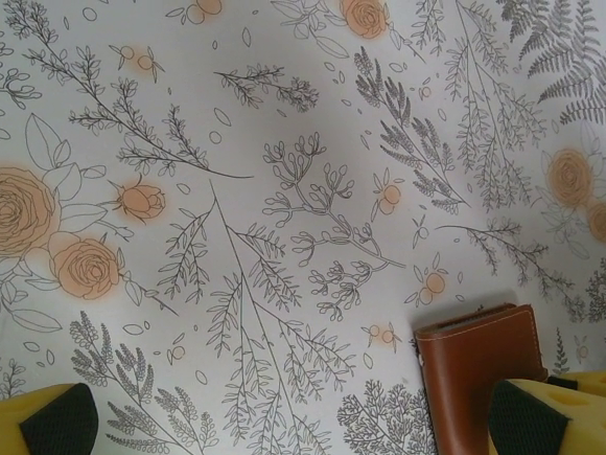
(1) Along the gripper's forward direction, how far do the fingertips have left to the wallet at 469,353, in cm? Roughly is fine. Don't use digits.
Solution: Ten centimetres
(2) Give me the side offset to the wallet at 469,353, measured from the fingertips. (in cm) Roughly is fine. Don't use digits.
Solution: Right by ten centimetres
